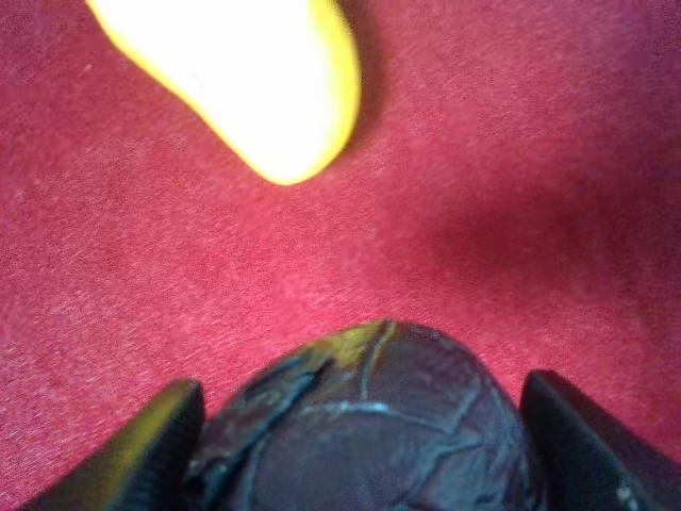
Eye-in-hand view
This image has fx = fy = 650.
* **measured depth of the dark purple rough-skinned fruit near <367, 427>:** 87 millimetres
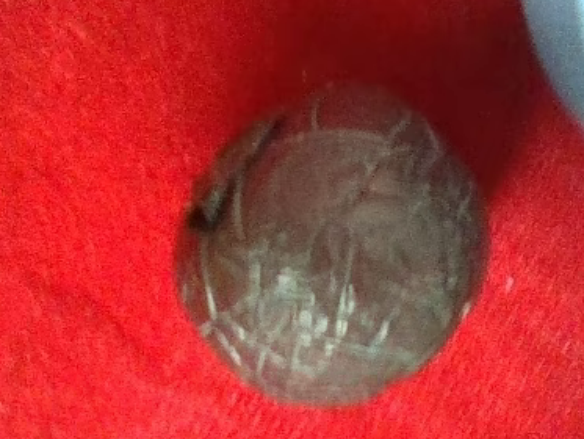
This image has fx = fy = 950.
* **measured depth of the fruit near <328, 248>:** 156 millimetres
